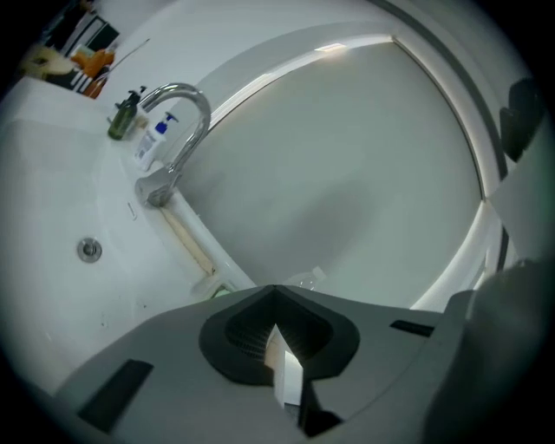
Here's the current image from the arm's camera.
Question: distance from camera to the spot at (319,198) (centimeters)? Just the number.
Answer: 48.9

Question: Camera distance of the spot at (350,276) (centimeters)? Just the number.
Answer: 53.0

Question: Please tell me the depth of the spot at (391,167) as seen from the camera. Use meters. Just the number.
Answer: 0.439

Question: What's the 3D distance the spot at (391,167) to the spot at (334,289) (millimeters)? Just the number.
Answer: 608

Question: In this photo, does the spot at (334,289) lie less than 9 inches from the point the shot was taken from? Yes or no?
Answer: no

